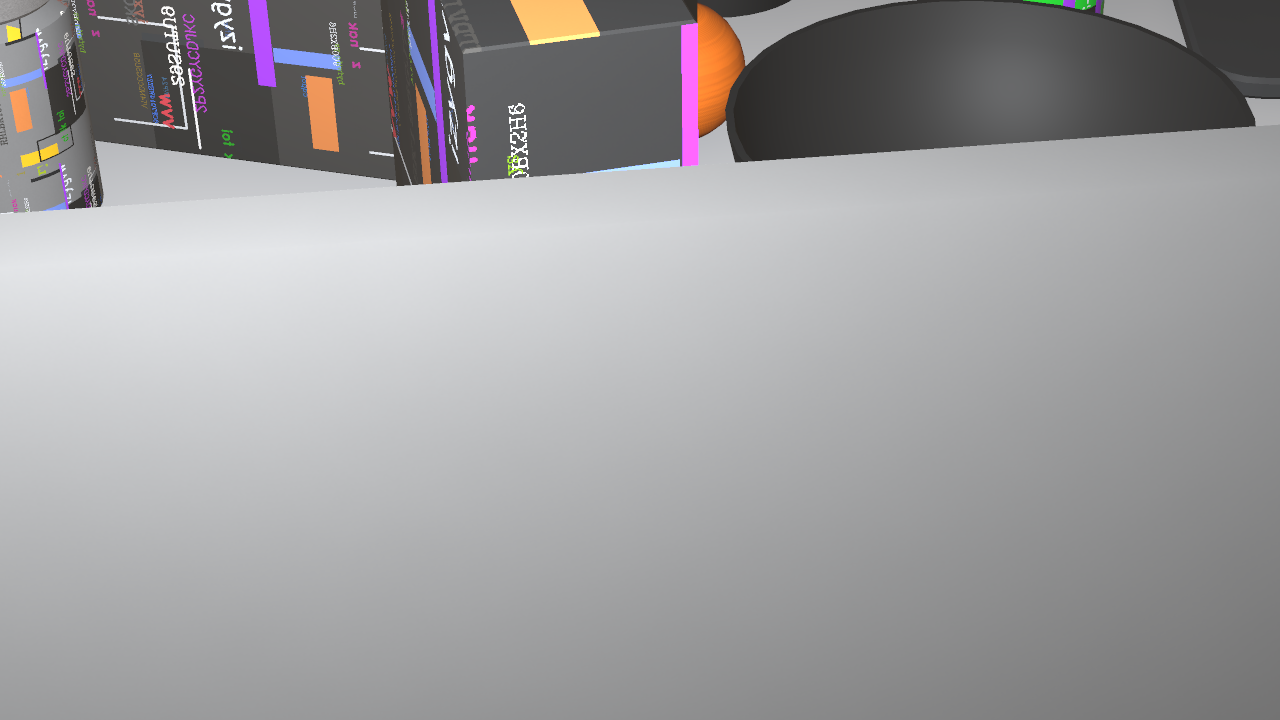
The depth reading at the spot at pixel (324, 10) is 93.0 cm.
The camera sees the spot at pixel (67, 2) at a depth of 89.6 cm.
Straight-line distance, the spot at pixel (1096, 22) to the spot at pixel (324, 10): 29.9 cm.
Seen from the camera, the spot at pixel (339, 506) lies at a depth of 49.2 cm.
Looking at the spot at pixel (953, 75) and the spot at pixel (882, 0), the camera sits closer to the spot at pixel (953, 75).
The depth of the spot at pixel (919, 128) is 94.1 cm.
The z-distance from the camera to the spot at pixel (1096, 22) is 92.1 cm.
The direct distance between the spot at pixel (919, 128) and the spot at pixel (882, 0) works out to 16.8 cm.
